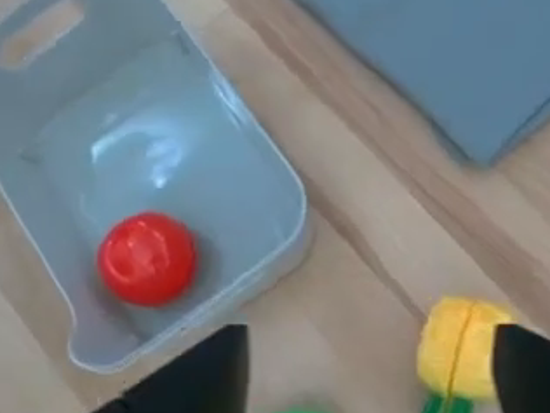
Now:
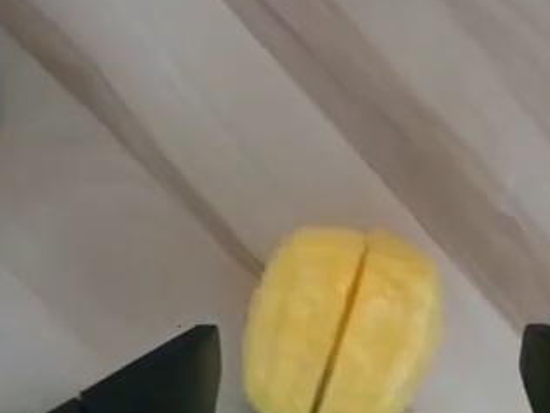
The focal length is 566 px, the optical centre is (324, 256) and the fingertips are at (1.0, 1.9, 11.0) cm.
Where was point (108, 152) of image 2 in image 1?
[359, 266]
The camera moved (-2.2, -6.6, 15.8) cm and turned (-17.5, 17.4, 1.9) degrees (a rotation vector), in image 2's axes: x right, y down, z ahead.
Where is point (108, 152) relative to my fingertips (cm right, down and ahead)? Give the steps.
Match in image 1: (359, 266)
Lens distortion: small
Corrected for the turn = (359, 266) rotated by (17.5, -17.4, -1.9) degrees = (178, 87)
Shift in x = 178 - 108 = 70 px
Pixels from centre = 178 - 324 = -146 px
Depth = (focal length * move right - pixels from centre * move ahead) / shift = (566 * (-2.2) - (-146) * 15.8) / 70 = (-1245.2 - (-2306.8)) / 70 = 1061.6 / 70 = 15.2 cm
Right of the camera = (x - centre x) * depth / focal length = (108 - 324) * 15.2 / 566 = -5.8 cm
Down from the camera = (y - centre y) * depth / focal length = (152 - 256) * 15.2 / 566 = -2.8 cm
From the fingertips = (right, down, depth) - fingertips = (-5.8, -2.8, 15.2) - (1.0, 1.9, 11.0) = (-6.8, -4.7, 4.2) cm
Between the fingers? no
